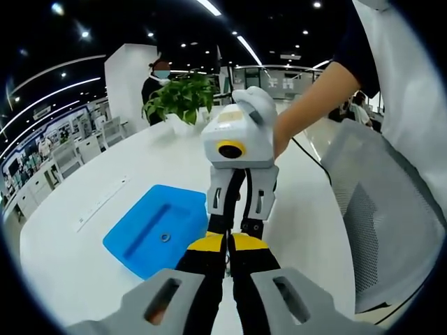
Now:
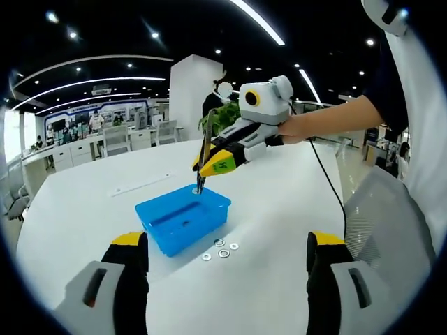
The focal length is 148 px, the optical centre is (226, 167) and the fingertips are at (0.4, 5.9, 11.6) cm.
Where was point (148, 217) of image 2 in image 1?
[120, 248]
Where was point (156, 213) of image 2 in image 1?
[126, 238]
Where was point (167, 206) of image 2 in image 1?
[137, 224]
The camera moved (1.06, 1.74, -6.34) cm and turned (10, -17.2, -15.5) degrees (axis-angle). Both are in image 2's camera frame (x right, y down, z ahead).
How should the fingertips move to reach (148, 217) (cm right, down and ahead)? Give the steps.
Same point in image 1: (120, 248)
Lens distortion: too large to triangulate
Depth by eye ~ 27.0 cm
Right of the camera ~ -16.6 cm
Down from the camera ~ 10.6 cm
From the fingertips = (right, down, depth) - fingertips = (-16.6, 10.6, 27.0) - (0.4, 5.9, 11.6) = (-17.0, 4.7, 15.4) cm
Is that point where the fingertips would close? no
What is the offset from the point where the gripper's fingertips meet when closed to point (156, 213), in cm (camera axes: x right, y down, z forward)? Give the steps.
Same point in image 1: (126, 238)
Lens distortion: too large to triangulate
Depth by eye ~ 28.5 cm
Right of the camera ~ -15.4 cm
Down from the camera ~ 9.9 cm
From the fingertips = (right, down, depth) - fingertips = (-15.4, 9.9, 28.5) - (0.4, 5.9, 11.6) = (-15.8, 4.0, 16.9) cm
Is that point where the fingertips would close? no
